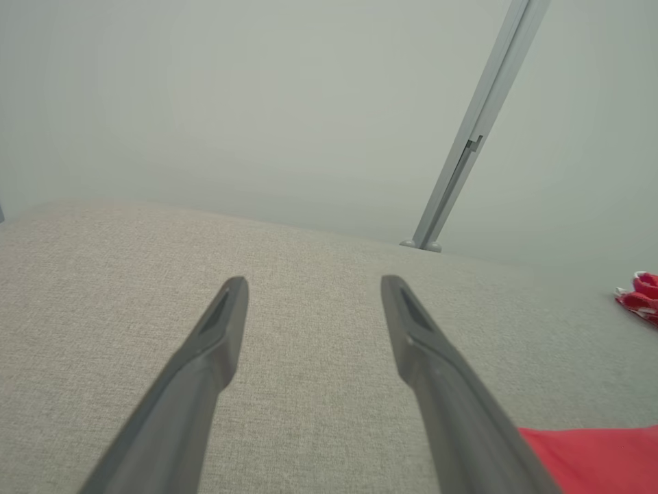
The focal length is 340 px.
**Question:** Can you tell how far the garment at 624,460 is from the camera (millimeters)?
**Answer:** Roughly 236 millimeters.

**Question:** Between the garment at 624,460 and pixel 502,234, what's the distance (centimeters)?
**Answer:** Roughly 67.7 centimeters.

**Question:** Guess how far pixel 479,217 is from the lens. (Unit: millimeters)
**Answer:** Roughly 821 millimeters.

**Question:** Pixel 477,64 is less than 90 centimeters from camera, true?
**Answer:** Yes.

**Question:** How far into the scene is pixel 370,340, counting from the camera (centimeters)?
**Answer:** Roughly 30.4 centimeters.

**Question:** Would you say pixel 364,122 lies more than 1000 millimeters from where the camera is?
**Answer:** No.

